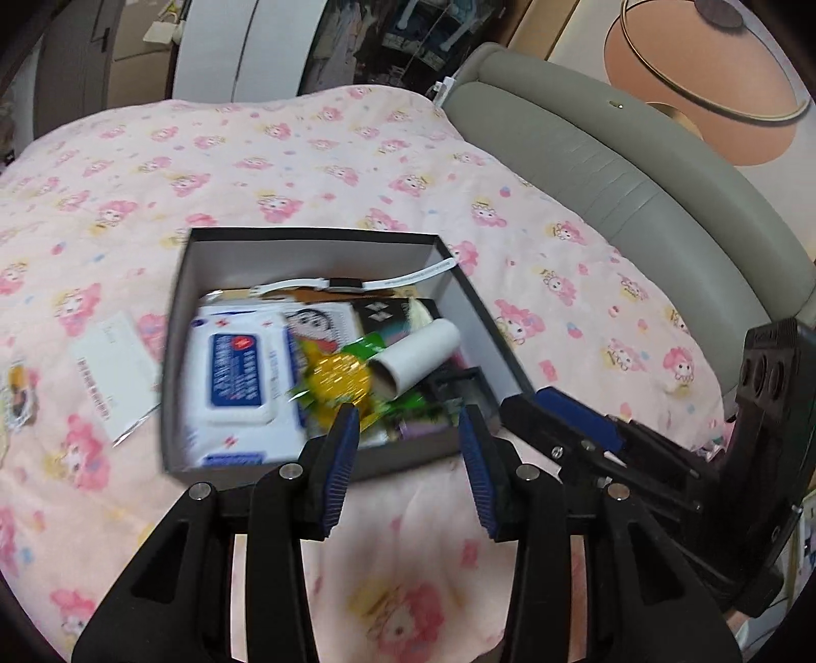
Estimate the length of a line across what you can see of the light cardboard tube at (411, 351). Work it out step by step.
Actual size ≈ 4.1 cm
Endpoints: (403, 338), (426, 376)
Size in pixels = √((426 − 403)² + (376 − 338)²) = 44 px
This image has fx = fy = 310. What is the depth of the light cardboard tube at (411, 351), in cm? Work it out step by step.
Distance from the camera = focal length × actual size ÷ size in pixels = 310 × 4.1 ÷ 44 = 28.9 cm
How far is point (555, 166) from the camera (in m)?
0.748
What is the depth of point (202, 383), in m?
0.202
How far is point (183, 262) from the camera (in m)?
0.231
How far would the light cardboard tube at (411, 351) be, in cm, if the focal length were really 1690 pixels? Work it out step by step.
Distance from the camera = focal length × actual size ÷ size in pixels = 1690 × 4.1 ÷ 44 = 157.5 cm
